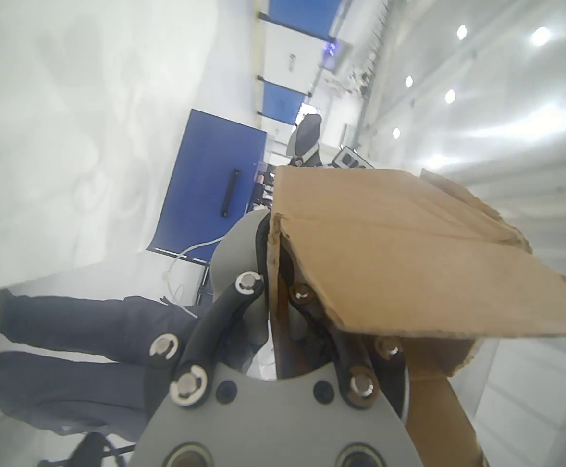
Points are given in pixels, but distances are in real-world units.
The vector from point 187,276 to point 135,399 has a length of 312 cm.
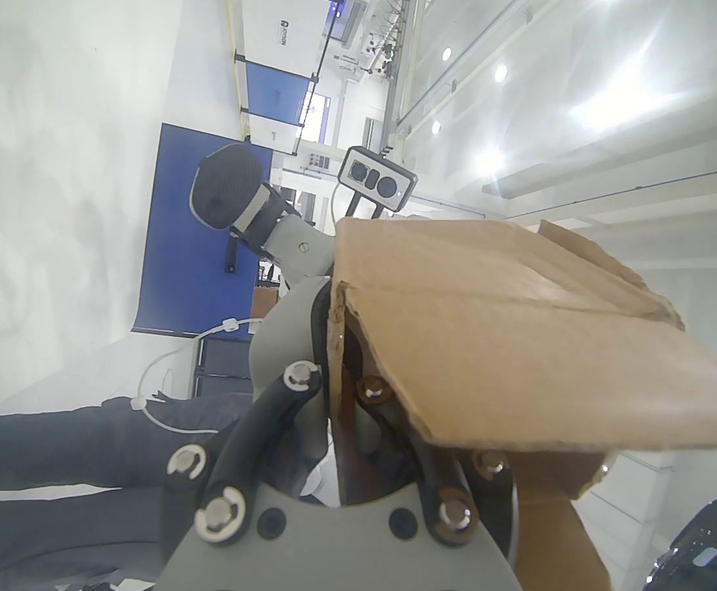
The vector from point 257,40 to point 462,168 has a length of 397 cm.
